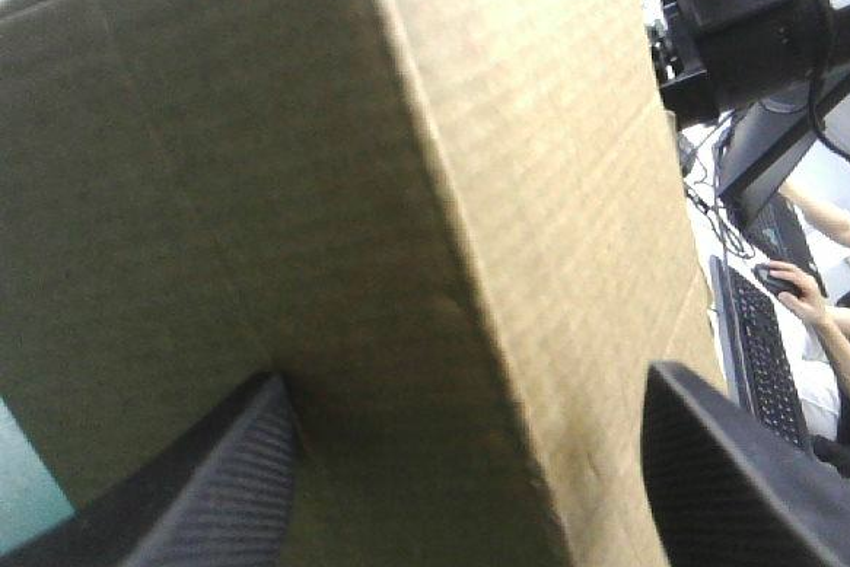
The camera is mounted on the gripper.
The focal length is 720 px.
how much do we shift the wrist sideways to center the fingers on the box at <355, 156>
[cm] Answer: Left by 1.6 cm.
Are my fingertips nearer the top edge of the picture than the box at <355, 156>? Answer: No.
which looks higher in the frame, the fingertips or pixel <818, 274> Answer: Pixel <818, 274>.
